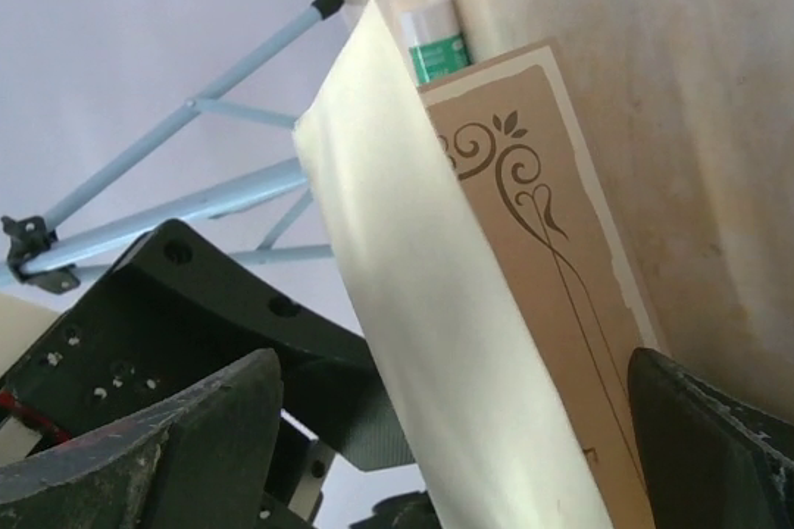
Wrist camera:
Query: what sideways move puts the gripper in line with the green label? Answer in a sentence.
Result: The lateral shift required before the jaws line up with the green label is 0.7 cm left.
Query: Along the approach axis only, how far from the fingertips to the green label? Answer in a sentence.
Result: The axial distance from the jaws to the green label is 12.0 cm.
